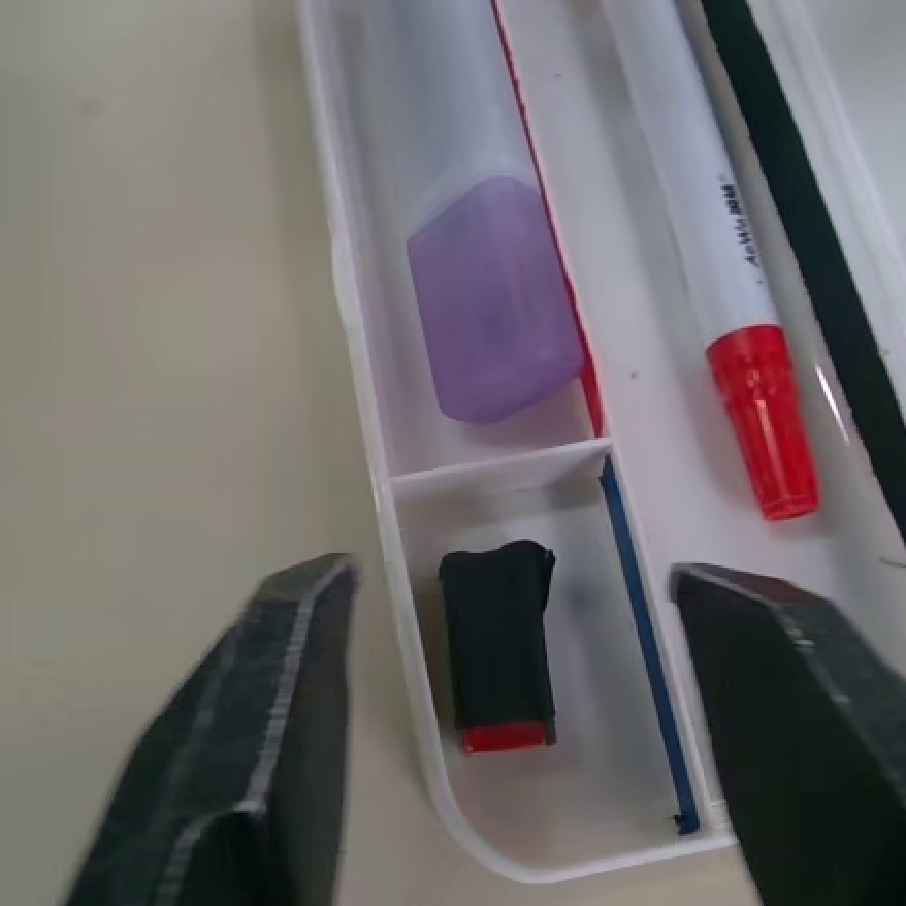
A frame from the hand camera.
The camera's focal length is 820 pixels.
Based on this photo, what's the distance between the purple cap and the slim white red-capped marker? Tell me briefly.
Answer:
approx 1.7 inches
